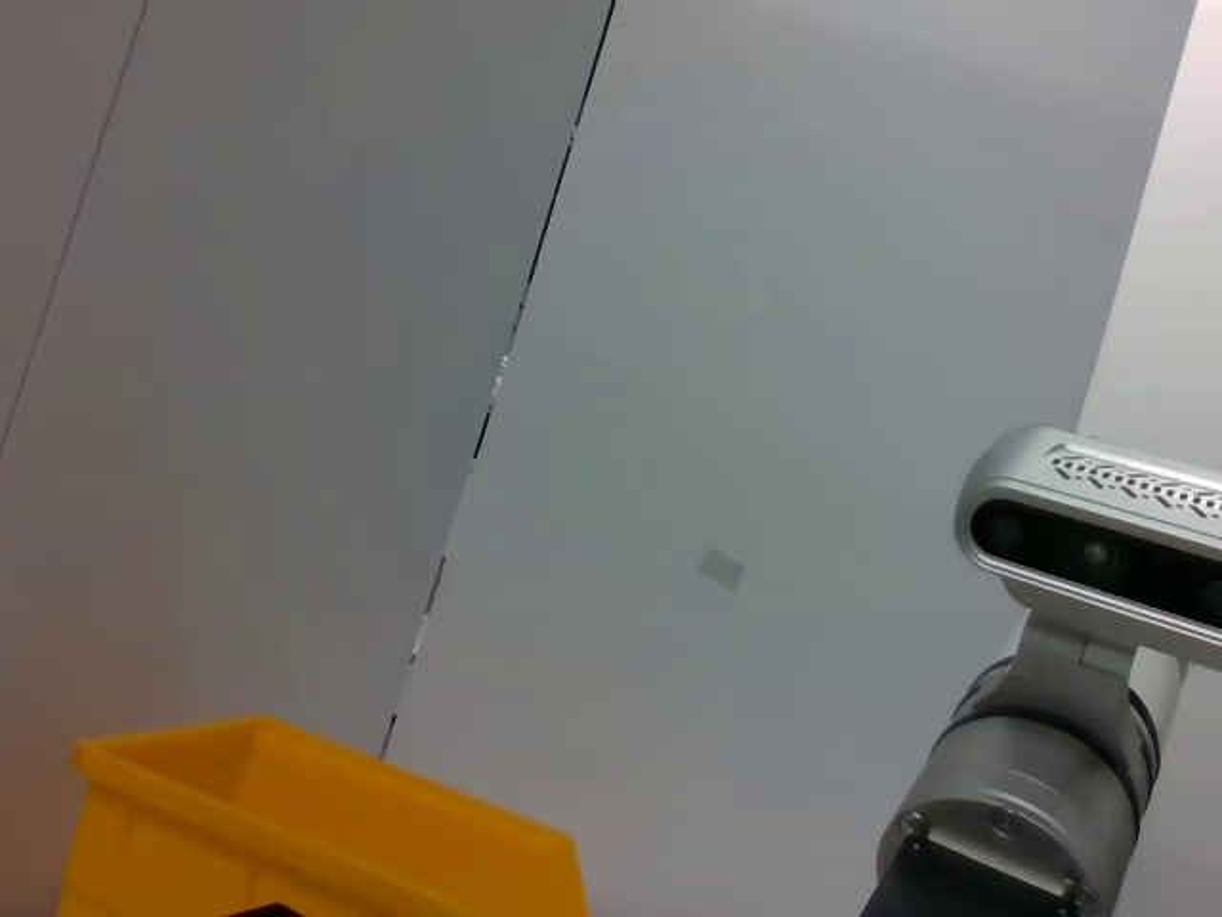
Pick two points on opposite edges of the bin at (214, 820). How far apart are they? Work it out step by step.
Physical size: about 19.3 cm
Opposite edges: (81, 816), (518, 816)
Size in pixels = 518 - 81 = 437 px
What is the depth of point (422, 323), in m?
0.740
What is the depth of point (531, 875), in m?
0.552
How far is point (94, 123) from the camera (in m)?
0.480
